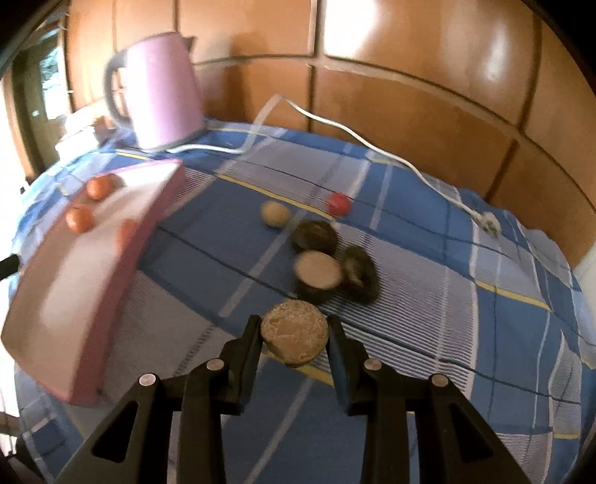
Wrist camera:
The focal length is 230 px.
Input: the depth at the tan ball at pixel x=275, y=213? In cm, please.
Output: About 22.0 centimetres
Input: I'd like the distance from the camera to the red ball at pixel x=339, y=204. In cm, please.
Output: About 23.9 centimetres
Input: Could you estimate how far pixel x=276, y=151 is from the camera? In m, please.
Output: About 0.339 metres
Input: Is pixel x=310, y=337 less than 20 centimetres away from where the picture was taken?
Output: Yes
